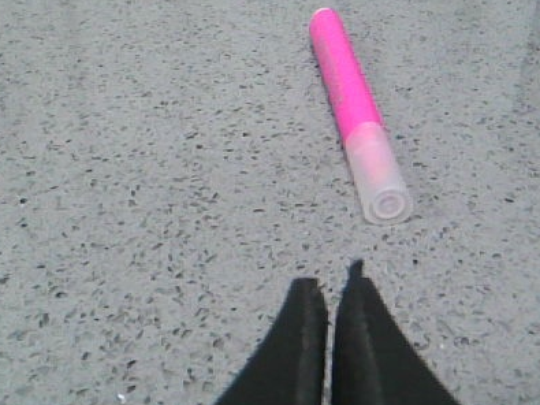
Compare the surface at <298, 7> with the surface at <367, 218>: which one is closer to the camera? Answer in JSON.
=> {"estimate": "surface at <367, 218>"}
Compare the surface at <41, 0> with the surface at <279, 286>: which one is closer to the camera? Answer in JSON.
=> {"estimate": "surface at <279, 286>"}
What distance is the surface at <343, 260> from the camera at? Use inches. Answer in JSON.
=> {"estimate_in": 7.5}
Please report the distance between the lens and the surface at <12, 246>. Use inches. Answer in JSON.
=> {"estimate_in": 7.8}
